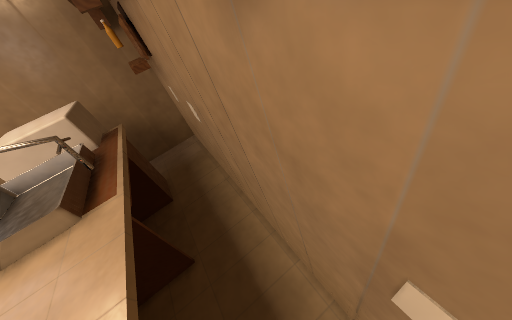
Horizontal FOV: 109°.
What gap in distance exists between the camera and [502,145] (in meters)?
0.136

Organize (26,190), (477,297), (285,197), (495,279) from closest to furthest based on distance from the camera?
(495,279), (477,297), (285,197), (26,190)

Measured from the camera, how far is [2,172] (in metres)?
1.423

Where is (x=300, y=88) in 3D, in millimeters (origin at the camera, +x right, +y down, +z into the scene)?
(68, -110, 282)

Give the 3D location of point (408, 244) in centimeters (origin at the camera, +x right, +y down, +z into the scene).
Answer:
(23.6, 13.1, 28.5)

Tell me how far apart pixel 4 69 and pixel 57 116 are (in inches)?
43.79

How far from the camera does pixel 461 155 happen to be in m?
0.161

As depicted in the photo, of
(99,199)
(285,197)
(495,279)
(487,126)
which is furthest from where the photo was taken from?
(99,199)

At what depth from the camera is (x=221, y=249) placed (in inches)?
62.70

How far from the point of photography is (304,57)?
241 mm

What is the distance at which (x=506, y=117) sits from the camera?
0.127m

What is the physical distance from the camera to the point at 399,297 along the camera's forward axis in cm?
40.1

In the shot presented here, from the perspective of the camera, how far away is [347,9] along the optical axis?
169 millimetres

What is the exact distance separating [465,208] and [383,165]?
0.266 ft

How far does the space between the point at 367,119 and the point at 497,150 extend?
0.334ft

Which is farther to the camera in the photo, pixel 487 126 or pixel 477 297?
pixel 477 297

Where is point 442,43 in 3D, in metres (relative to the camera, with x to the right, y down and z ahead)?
(0.133, -0.083, 0.132)

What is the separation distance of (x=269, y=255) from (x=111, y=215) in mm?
1085

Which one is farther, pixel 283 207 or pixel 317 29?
pixel 283 207

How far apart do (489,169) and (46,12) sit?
3.246 metres

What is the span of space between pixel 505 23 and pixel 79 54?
3162mm

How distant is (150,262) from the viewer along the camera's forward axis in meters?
1.319
